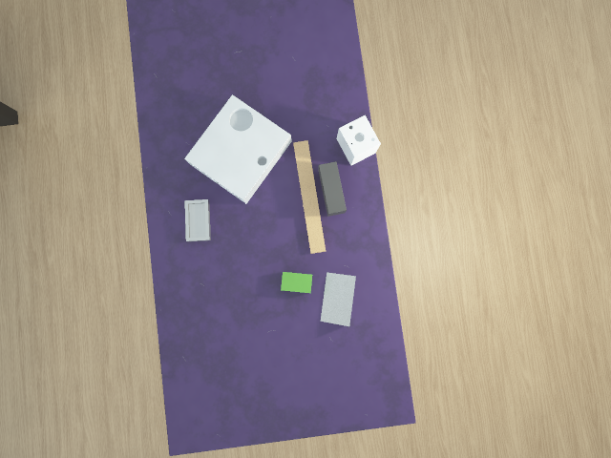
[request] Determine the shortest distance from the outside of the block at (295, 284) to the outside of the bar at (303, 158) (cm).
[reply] 4.6
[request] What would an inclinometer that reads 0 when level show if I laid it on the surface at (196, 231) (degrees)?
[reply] 0
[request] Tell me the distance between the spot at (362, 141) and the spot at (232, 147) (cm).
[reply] 28.0
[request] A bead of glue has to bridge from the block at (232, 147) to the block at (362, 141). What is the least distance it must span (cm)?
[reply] 10.3
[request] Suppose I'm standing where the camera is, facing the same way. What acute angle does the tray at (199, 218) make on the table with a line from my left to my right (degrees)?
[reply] 87
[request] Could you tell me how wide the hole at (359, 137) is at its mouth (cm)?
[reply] 2.1
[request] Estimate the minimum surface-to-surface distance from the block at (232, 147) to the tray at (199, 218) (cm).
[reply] 4.1
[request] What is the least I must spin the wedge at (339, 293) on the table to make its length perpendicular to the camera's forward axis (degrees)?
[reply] 82
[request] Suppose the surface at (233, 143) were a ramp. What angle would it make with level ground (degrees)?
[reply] 0
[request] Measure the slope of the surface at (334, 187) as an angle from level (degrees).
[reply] 0
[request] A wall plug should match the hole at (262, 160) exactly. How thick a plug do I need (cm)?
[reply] 2.1
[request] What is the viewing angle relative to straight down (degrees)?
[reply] 6
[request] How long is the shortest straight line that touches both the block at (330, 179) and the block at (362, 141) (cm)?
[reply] 3.3
